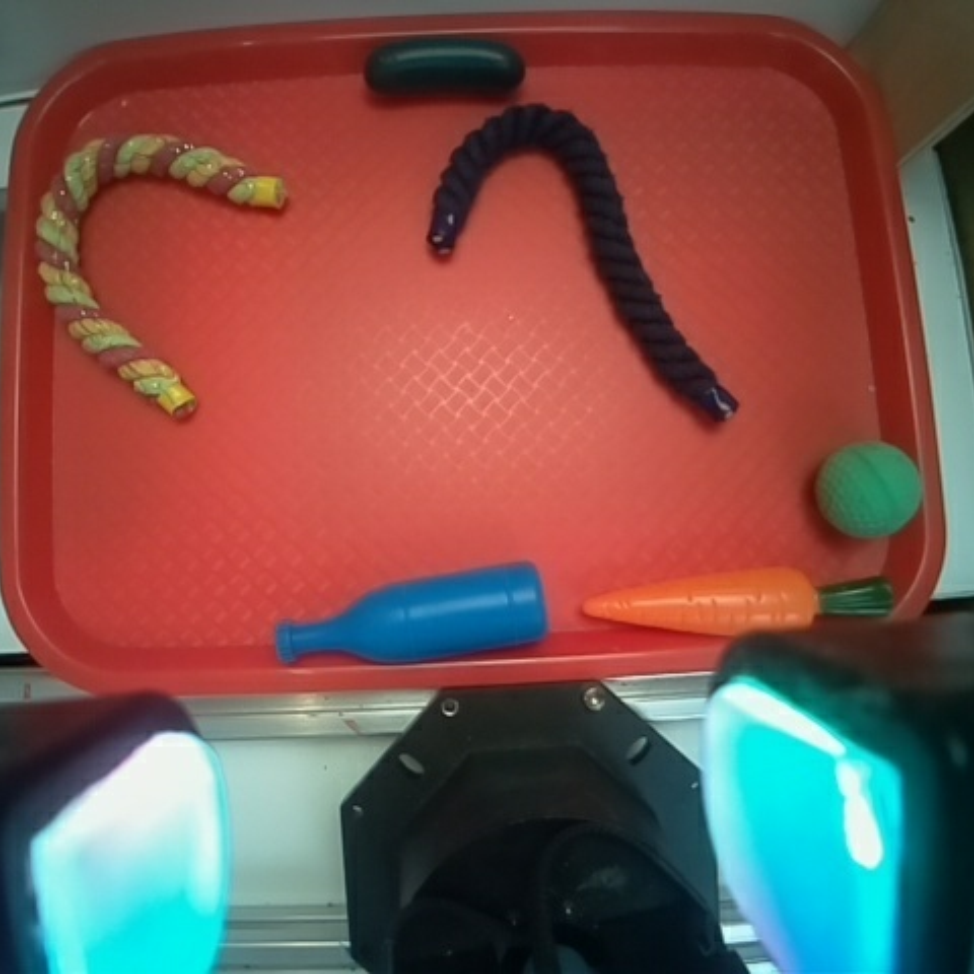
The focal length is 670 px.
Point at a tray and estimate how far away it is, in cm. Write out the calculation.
Position in the image: (414, 414)
Endpoints: (2, 370), (920, 331)
Size in pixels = sqrt((920 - 2)^2 + (370 - 331)^2) = 919 px
Physical size ≈ 40.5 cm
Depth = focal length * physical size / size in pixels = 670 * 40.5 / 919 = 29.5 cm
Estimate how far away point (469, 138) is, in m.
0.294
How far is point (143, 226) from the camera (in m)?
0.300
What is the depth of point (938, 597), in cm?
29.6
